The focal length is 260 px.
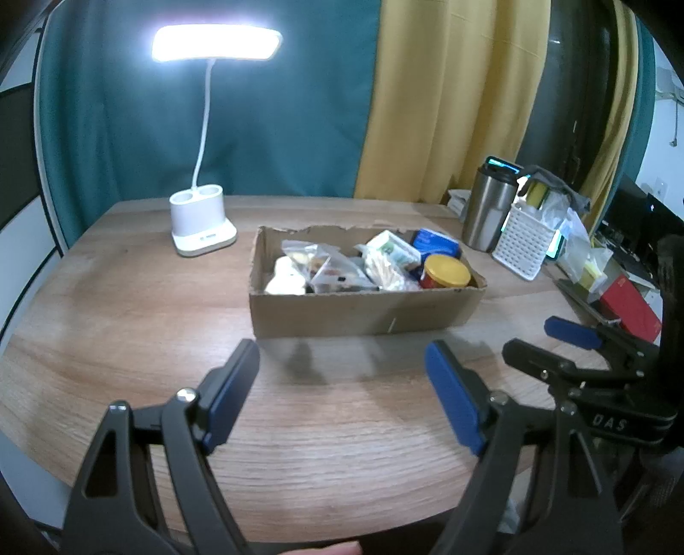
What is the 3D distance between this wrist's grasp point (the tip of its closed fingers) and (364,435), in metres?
0.12

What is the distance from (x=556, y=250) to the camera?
0.43m

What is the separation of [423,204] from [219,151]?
0.49 m

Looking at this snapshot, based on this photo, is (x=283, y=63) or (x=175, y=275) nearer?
(x=175, y=275)

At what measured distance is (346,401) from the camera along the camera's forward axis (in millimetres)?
217

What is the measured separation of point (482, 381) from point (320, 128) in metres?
0.52

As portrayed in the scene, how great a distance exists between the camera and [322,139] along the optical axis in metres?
0.48

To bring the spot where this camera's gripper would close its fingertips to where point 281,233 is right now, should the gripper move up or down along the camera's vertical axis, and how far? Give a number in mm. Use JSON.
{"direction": "up", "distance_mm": 87}

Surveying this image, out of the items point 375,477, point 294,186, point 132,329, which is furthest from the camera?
point 294,186

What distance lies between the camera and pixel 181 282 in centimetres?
30.2

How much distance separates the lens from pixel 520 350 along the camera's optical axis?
0.433 feet

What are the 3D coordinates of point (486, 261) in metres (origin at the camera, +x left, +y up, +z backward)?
(-0.278, 0.029, -0.442)

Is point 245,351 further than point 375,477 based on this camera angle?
No

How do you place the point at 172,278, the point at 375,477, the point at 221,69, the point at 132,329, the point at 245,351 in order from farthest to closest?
the point at 221,69 → the point at 172,278 → the point at 132,329 → the point at 375,477 → the point at 245,351

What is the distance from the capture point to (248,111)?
0.41 meters

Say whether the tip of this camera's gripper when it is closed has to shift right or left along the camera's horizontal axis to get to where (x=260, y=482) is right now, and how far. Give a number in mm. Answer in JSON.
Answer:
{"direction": "left", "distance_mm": 61}

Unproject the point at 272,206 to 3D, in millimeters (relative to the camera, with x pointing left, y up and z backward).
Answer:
(138, 142, -508)

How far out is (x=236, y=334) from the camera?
0.26m

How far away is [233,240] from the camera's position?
0.38 metres

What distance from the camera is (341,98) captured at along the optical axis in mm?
424

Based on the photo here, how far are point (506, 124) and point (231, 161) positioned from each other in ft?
2.15

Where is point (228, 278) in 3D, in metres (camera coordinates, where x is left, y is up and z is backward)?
(0.147, -0.002, -0.324)

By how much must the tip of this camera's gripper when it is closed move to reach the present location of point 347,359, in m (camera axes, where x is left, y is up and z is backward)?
(-0.008, -0.048, -0.123)

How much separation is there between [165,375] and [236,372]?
183 mm

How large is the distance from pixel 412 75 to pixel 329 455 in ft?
1.96

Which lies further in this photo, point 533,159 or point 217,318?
point 533,159

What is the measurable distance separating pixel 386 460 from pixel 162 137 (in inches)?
25.16
